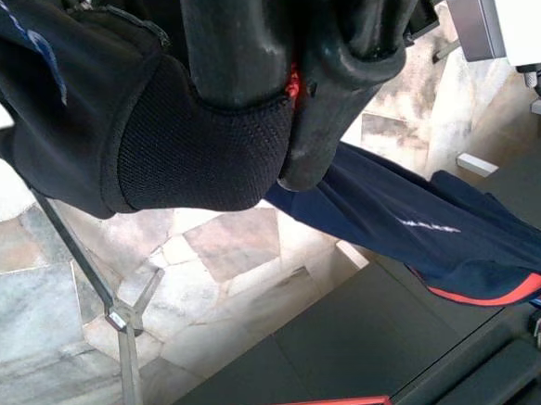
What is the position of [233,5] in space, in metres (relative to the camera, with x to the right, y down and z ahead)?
(-0.007, -0.036, 0.066)

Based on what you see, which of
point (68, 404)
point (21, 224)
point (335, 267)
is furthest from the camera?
point (335, 267)

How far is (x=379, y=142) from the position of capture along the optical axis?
4.066 feet

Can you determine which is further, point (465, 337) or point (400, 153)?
point (400, 153)

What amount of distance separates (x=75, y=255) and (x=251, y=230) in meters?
0.53

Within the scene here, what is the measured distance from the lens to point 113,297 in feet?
2.36

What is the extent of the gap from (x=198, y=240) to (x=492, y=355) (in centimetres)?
87.3

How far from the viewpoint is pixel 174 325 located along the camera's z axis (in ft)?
3.89

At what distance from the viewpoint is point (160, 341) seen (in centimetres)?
118.9

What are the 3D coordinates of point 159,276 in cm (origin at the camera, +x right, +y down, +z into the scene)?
(-31.0, 20.6, 102.2)

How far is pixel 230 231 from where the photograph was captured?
3.661ft

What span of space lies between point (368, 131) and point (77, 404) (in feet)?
4.23

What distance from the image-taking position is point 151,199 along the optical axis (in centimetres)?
11.0

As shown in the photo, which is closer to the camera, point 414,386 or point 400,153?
point 414,386

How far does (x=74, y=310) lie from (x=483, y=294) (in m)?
1.00

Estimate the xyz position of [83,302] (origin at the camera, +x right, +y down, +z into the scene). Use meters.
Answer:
(-0.515, 0.276, 0.999)

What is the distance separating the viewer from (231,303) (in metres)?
1.25

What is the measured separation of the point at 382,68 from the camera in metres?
0.07

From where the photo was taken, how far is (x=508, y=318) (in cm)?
93.3

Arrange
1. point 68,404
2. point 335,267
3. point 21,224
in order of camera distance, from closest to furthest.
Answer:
1. point 21,224
2. point 68,404
3. point 335,267

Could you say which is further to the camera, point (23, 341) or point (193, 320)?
point (193, 320)

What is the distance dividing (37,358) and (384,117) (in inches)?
49.72

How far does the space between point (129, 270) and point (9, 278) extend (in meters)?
0.28
